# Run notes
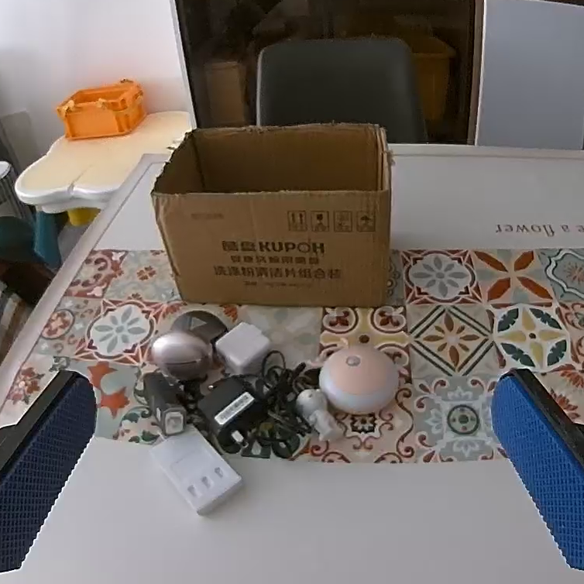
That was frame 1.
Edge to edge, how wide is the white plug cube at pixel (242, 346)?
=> Approximately 4.8 centimetres
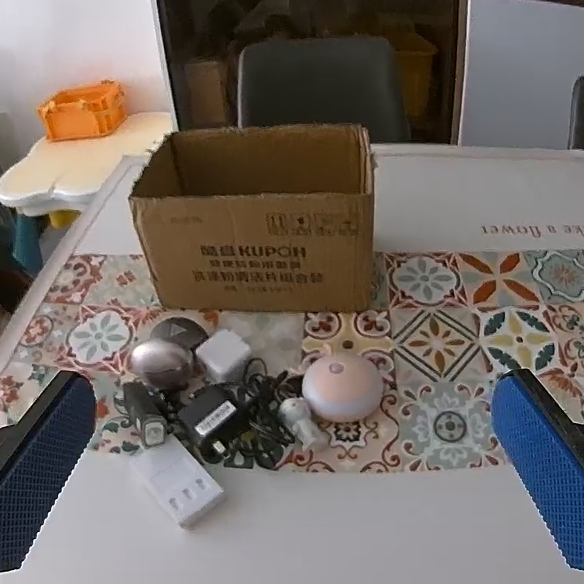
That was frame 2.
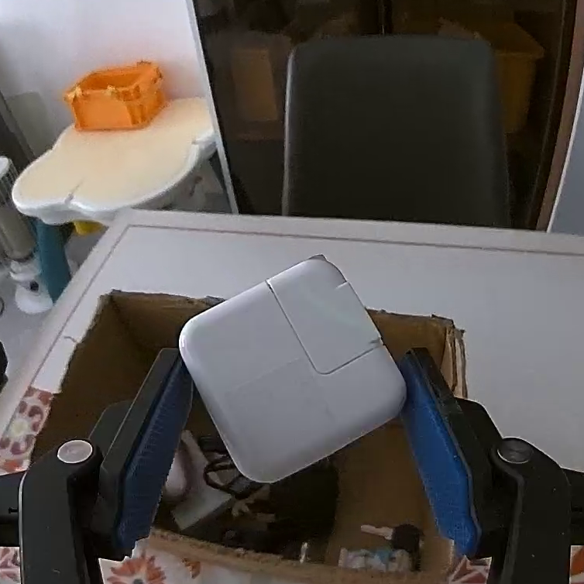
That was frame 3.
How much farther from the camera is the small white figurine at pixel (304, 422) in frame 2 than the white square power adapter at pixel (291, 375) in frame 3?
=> 26.9 centimetres
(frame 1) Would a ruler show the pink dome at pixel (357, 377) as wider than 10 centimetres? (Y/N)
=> N
